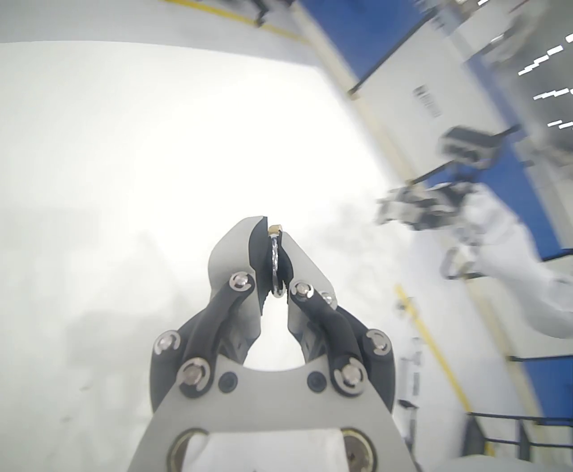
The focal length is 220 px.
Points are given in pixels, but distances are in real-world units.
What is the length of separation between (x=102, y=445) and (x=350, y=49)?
3.491 meters

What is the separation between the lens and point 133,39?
1125 millimetres

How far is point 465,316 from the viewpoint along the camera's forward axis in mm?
2589

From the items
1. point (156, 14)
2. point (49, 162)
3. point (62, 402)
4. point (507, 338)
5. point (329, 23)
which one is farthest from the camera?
point (507, 338)

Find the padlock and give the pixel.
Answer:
(275,229)

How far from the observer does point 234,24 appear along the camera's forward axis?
177.7cm

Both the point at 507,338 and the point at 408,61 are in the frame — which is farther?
the point at 507,338

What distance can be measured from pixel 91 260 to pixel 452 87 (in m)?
3.134

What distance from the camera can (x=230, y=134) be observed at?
0.332m

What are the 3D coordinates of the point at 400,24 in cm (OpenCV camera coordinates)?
(130.5, -224.8, 206.9)

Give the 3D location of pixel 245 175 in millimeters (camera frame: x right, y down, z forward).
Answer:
(-48, -91, 320)

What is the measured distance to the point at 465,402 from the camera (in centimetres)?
185.0

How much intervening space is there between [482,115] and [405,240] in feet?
8.320

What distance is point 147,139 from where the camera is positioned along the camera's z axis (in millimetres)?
249

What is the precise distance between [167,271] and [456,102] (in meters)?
3.076

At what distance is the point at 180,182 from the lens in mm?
256

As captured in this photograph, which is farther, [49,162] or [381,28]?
[381,28]

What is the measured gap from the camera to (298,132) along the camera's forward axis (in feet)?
1.464
